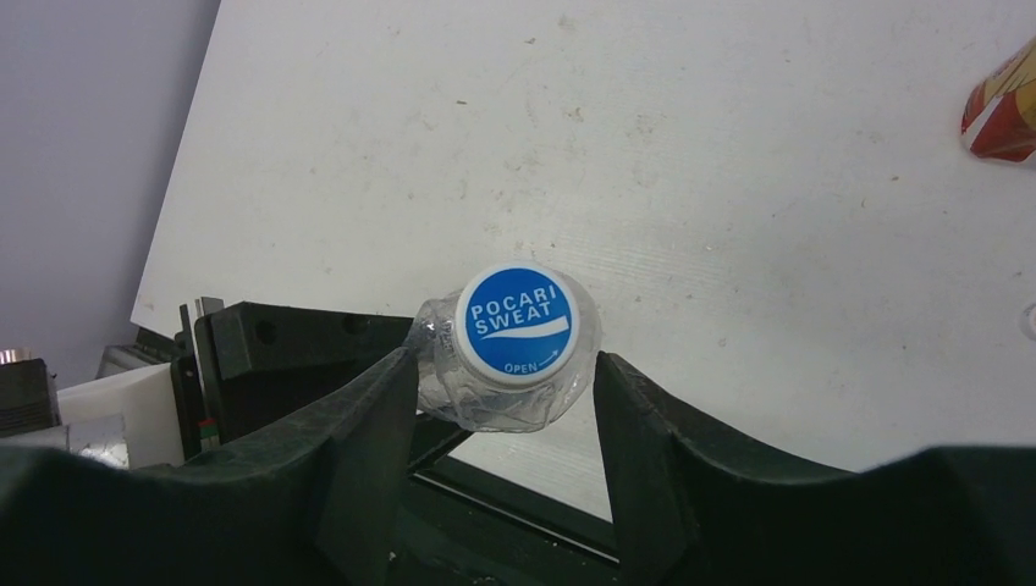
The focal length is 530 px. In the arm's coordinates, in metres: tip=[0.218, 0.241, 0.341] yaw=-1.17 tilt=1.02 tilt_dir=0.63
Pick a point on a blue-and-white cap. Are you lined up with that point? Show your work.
Blue-and-white cap: pixel (516, 324)
Going straight down, the gripper lands at: (503, 357)
Gap right in the image ≈ 0.012 m
Gap up in the image ≈ 0.009 m
Image right, in the arm's axes = (cos(yaw), sin(yaw)) = (cos(-1.17), sin(-1.17)) = (0.390, -0.921)
Image up, in the arm's axes = (-sin(yaw), cos(yaw)) = (0.921, 0.390)
Move = gap right × image right + gap up × image up = 0.012 × (0.390, -0.921) + 0.009 × (0.921, 0.390) = (0.013, -0.008) m
Goal = tip + move = (0.218, 0.241) + (0.013, -0.008) = (0.231, 0.233) m
Length of the move = √(0.013² + (-0.008)²) = 0.015 m
Lined up (within 0.02 m)? 0.015 < 0.02, so yes
